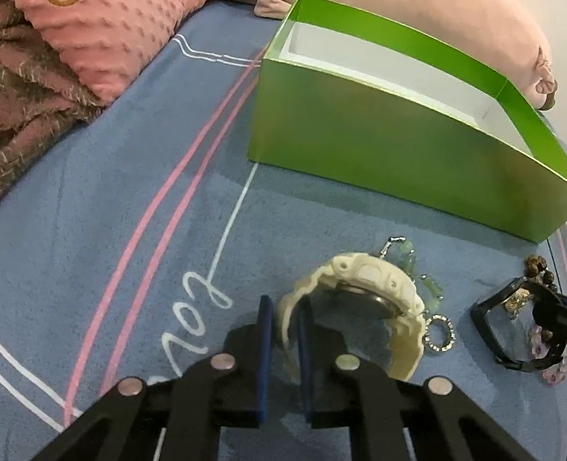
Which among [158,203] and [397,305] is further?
[158,203]

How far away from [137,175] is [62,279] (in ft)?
0.250

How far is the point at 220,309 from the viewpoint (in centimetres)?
13.1

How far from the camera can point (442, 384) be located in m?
0.064

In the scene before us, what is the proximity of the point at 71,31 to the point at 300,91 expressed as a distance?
0.178 m

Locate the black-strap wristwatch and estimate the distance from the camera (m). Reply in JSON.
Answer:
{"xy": [490, 323], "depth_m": 0.153}

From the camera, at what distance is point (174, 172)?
0.171m

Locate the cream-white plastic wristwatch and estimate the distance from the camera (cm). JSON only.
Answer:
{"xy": [373, 304], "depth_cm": 11.4}

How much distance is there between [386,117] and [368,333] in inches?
4.39

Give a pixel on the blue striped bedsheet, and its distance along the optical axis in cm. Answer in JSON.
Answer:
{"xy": [87, 220], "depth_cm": 14.1}

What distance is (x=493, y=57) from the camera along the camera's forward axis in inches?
14.25

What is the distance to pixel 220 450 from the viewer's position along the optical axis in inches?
3.75

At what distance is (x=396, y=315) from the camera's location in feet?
0.375

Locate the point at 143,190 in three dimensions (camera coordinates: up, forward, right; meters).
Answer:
(0.023, 0.159, -0.081)

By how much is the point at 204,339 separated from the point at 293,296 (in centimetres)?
4.5

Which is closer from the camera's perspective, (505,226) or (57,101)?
(57,101)

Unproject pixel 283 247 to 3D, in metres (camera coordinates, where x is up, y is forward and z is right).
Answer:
(-0.009, 0.157, 0.000)

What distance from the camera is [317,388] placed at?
0.070 metres

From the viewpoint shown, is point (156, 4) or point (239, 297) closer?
point (239, 297)

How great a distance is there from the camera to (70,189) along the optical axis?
0.488ft
